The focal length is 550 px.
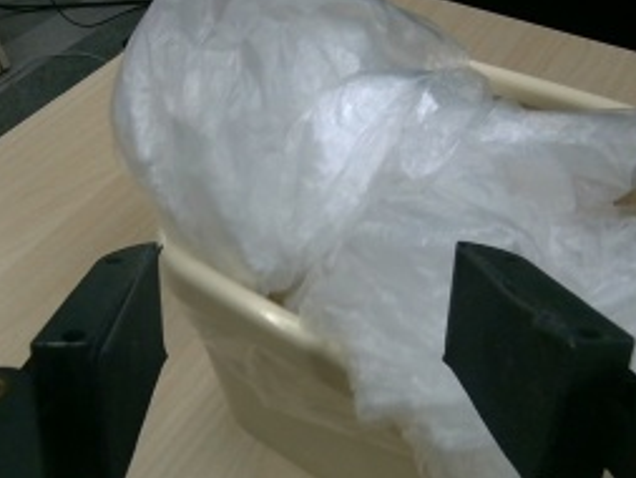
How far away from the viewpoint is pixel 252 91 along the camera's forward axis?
17.5cm

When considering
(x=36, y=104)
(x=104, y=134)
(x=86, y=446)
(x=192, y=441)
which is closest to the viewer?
(x=86, y=446)

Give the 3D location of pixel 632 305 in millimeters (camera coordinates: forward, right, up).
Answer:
(157, 85, -18)

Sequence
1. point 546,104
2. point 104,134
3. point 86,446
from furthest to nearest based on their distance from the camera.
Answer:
point 104,134, point 546,104, point 86,446

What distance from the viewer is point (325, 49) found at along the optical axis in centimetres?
18.5

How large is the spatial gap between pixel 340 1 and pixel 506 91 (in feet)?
0.28

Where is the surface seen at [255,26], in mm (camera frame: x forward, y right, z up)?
(182, -21, 71)

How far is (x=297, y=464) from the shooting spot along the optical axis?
274mm

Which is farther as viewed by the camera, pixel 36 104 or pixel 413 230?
pixel 36 104

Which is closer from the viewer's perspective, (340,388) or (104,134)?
(340,388)

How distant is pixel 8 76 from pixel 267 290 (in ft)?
5.62

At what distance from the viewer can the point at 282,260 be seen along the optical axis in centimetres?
16.7

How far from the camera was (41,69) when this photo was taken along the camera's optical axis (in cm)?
156.1

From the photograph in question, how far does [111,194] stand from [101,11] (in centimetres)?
164.2

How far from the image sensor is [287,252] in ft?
0.55

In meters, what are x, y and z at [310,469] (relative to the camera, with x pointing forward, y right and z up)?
(0.268, -0.004, -0.114)

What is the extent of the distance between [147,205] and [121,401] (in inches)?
13.05

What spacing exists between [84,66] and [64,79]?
7.3cm

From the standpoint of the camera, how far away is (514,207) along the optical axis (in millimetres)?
174

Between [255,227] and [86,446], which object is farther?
[255,227]

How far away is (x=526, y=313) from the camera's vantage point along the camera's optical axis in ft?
0.26

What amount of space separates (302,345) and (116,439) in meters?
0.09

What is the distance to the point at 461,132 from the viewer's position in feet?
0.59
